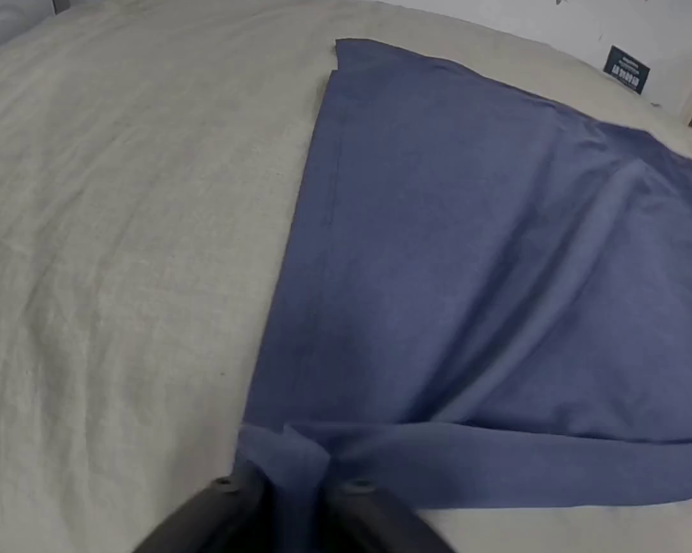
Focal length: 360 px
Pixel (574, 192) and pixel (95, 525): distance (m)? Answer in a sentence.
The real-world distance between pixel (574, 192) and pixel (95, 525) is approximately 0.390 meters.
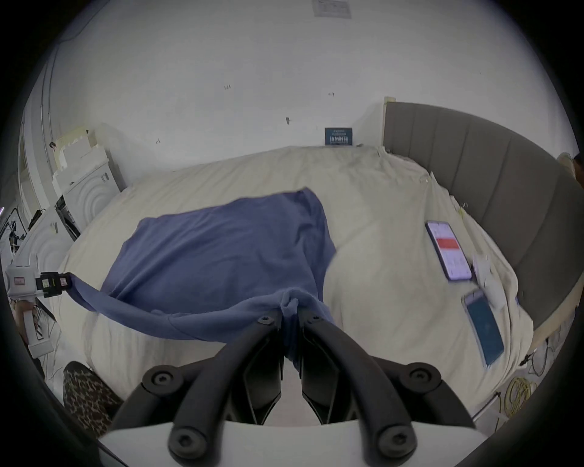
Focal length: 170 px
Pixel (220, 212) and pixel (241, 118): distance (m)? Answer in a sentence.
The real-world distance between pixel (220, 212) and pixel (241, 118) is approximately 0.786 meters.
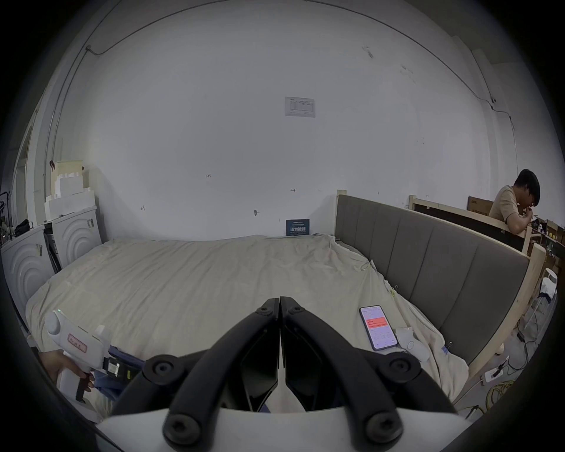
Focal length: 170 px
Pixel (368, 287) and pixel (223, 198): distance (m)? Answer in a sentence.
The real-world distance between pixel (368, 287) and pixel (223, 198) is approximately 1.040 meters.
